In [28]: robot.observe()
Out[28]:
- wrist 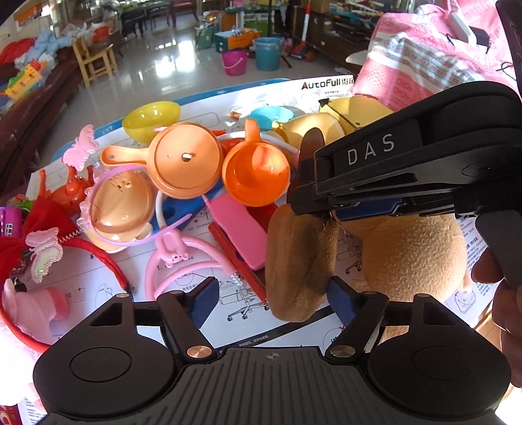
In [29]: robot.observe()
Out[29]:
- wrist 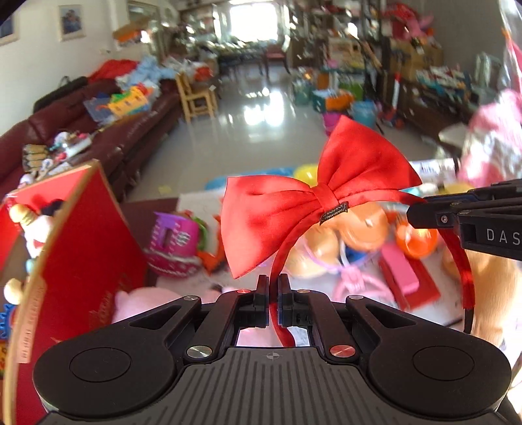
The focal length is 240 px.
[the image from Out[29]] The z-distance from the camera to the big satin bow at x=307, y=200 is 14.9 cm.
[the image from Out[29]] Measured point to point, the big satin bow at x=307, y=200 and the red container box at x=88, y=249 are 29.2 cm apart.
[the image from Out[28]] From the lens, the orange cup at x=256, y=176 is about 24.8 cm away.
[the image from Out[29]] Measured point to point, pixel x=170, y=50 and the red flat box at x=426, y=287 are 512.8 cm apart.
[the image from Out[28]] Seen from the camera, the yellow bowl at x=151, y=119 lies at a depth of 35.0 cm.
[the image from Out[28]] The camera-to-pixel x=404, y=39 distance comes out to 28.5 cm.
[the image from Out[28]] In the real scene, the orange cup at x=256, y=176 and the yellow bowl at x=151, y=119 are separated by 24.6 cm, point to point.
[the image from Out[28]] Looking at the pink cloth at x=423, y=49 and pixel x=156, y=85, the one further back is pixel x=156, y=85.
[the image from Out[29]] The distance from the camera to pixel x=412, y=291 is 31.7 cm.
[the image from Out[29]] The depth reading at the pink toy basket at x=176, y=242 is 38.5 cm.
